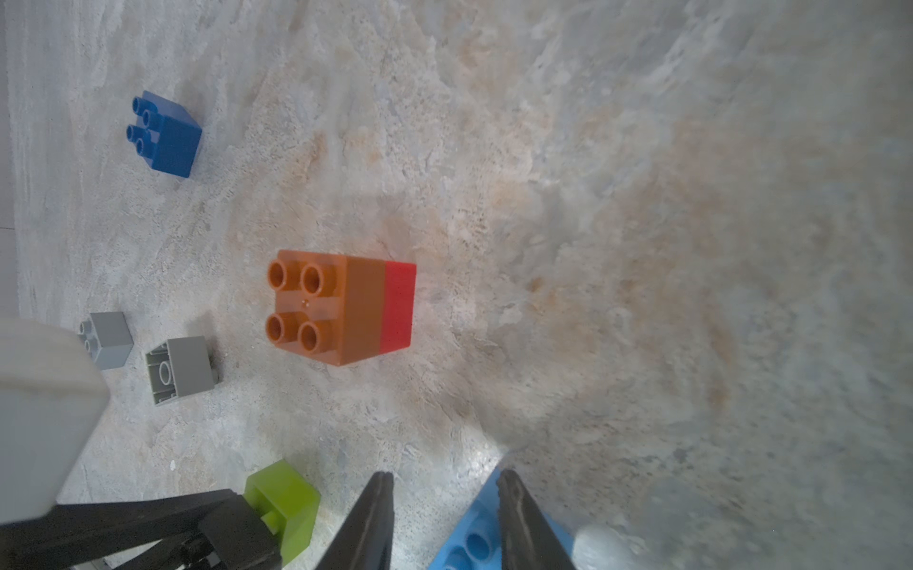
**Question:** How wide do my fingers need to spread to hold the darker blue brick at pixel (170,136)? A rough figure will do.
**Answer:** 4 centimetres

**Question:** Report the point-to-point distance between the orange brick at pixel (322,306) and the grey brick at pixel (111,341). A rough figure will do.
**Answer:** 27 centimetres

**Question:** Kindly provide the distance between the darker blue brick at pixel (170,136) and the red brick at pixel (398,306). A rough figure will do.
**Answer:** 19 centimetres

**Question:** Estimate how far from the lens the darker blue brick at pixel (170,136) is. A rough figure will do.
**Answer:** 19 centimetres

